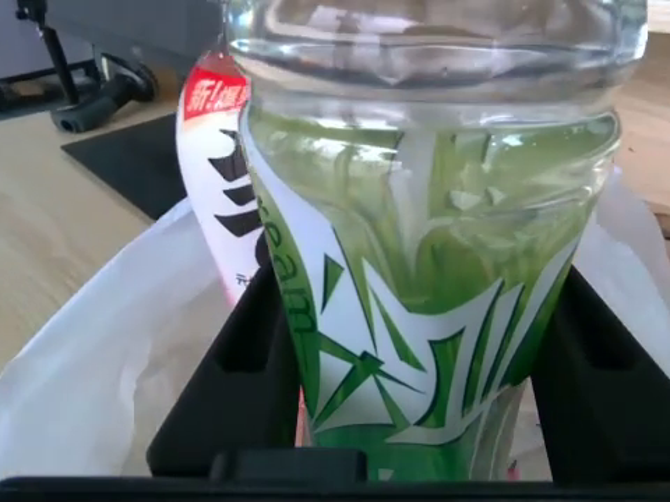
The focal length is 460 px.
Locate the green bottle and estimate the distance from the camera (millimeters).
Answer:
(420,279), 70 millimeters

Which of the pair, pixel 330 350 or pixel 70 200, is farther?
pixel 70 200

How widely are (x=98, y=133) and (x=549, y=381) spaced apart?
2.036 feet

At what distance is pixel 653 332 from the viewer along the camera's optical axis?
14.7 centimetres

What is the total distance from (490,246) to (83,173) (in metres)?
0.509

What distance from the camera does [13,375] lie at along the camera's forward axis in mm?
170

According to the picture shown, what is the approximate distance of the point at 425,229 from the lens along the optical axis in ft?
0.218

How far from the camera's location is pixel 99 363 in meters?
0.196

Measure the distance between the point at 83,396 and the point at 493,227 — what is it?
0.184 m

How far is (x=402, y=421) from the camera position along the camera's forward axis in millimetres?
85

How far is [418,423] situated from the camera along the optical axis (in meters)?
0.084

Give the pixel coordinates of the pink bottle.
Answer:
(219,154)

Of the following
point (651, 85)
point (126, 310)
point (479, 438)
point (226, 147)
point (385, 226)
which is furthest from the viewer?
point (651, 85)

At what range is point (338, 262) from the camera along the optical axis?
2.87 inches

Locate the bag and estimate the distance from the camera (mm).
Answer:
(59, 364), 182 mm

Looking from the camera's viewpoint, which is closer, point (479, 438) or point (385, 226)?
point (385, 226)

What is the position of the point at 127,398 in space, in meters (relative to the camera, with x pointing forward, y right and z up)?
(0.211, -0.091, -0.065)

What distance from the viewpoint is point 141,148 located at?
514 millimetres

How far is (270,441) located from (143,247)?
0.441 ft

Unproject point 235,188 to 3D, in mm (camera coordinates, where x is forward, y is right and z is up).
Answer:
(135, -28, 18)
